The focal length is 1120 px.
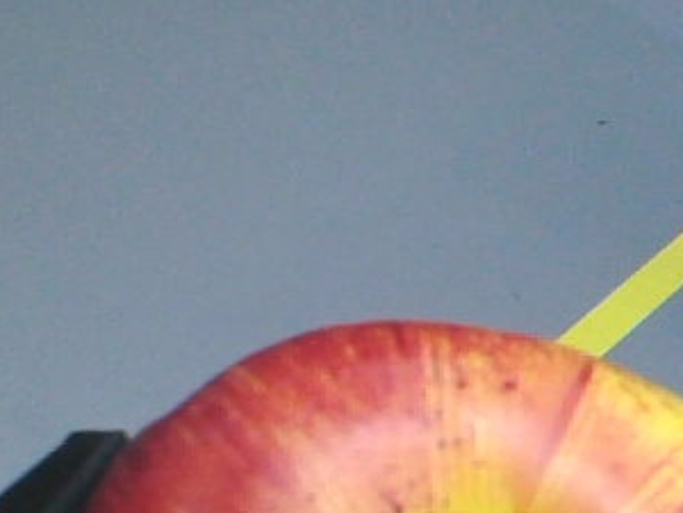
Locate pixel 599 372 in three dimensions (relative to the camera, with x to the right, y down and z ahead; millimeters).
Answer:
(25, 11, 108)

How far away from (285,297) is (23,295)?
342 mm

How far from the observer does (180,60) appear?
1741 mm

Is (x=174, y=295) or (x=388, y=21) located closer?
(x=174, y=295)

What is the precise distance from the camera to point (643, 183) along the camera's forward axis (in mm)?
1458

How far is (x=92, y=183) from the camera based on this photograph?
5.259ft

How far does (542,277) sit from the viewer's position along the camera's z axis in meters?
1.39

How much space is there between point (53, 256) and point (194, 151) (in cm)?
24.3

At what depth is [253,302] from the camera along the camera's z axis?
1.43 meters

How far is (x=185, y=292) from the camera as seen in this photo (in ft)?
4.77

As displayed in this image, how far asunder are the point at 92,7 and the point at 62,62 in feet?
0.43

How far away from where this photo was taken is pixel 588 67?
1610 mm

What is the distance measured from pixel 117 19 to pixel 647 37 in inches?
32.70

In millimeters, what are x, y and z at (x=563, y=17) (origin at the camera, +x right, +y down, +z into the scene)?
(337, -364, 1685)

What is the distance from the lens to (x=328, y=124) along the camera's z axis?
1612 millimetres

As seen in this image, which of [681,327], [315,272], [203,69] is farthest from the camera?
[203,69]

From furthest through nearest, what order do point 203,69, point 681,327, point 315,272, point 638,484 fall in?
point 203,69 > point 315,272 > point 681,327 > point 638,484

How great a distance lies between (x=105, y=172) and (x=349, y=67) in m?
0.38

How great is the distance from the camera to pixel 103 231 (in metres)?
1.54

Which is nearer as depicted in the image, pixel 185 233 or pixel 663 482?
pixel 663 482

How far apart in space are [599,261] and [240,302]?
455 mm

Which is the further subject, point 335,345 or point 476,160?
point 476,160

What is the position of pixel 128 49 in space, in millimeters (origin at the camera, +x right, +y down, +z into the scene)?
(-327, -322, 1777)
